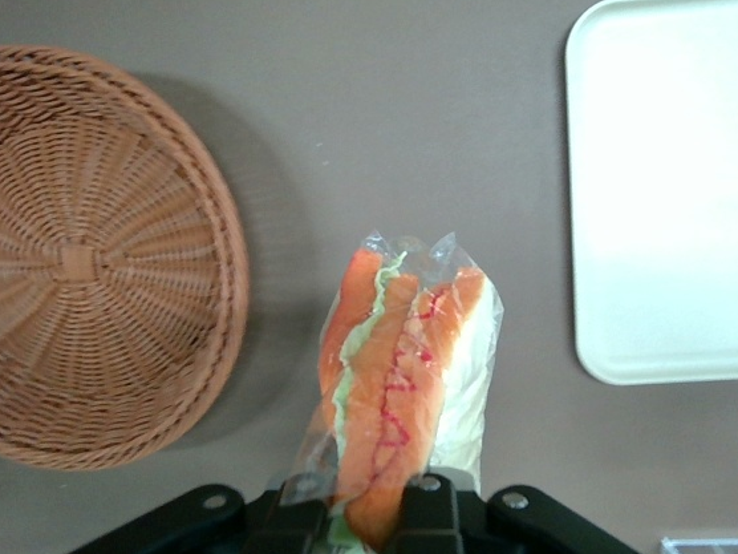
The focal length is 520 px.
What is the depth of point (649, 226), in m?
0.36
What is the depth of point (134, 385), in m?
0.40
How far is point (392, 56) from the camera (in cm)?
36.4
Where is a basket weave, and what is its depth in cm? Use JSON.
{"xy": [121, 284], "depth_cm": 38.6}
